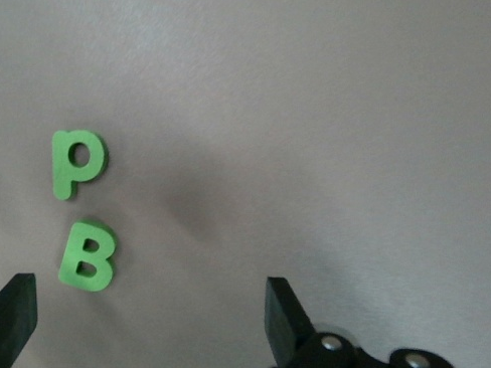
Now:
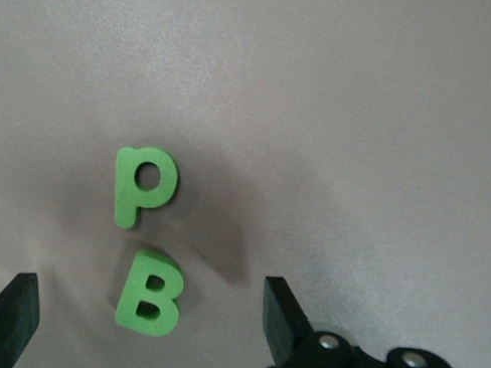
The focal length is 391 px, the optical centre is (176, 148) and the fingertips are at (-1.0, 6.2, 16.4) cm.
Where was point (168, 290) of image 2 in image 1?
[102, 251]
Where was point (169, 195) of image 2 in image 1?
[97, 171]
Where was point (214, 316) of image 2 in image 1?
[145, 273]
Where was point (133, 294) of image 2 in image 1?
[72, 255]
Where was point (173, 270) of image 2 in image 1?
[106, 234]
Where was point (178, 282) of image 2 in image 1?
[110, 243]
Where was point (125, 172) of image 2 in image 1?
[60, 151]
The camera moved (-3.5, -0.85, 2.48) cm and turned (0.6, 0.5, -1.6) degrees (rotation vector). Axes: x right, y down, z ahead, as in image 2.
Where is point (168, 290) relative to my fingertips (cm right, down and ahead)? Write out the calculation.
Same point in image 1: (102, 251)
Lens distortion: small
With the camera's turn undone = (102, 251) rotated by (-0.6, -0.5, 1.6) degrees = (95, 253)
Disparity in x = 95 - 168 = -73 px
Pixels from centre = 95 - 176 = -81 px
Depth = (focal length * move right - pixels from centre * move ahead) / disparity = (391 * (-3.5) - (-81) * 2.48) / (-73) = (-1368.5 - (-200.88)) / (-73) = -1167.62 / (-73) = 16.0 cm
Right of the camera = (x - centre x) * depth / focal length = (168 - 176) * 16.0 / 391 = -0.3 cm
Down from the camera = (y - centre y) * depth / focal length = (290 - 148) * 16.0 / 391 = 5.8 cm
From the fingertips = (right, down, depth) - fingertips = (-0.3, 5.8, 16.0) - (-1.0, 6.2, 16.4) = (0.7, -0.4, -0.4) cm
Is that point where the fingertips would close? yes
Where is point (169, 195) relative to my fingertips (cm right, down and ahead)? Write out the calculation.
Same point in image 1: (97, 171)
Lens distortion: small
With the camera's turn undone = (97, 171) rotated by (-0.6, -0.5, 1.6) degrees = (93, 173)
Disparity in x = 93 - 169 = -76 px
Pixels from centre = 93 - 176 = -83 px
Depth = (focal length * move right - pixels from centre * move ahead) / disparity = (391 * (-3.5) - (-83) * 2.48) / (-76) = (-1368.5 - (-205.84)) / (-76) = -1162.66 / (-76) = 15.3 cm
Right of the camera = (x - centre x) * depth / focal length = (169 - 176) * 15.3 / 391 = -0.3 cm
Down from the camera = (y - centre y) * depth / focal length = (195 - 148) * 15.3 / 391 = 1.8 cm
From the fingertips = (right, down, depth) - fingertips = (-0.3, 1.8, 15.3) - (-1.0, 6.2, 16.4) = (0.7, -4.4, -1.1) cm
Is that point where the fingertips would close? no
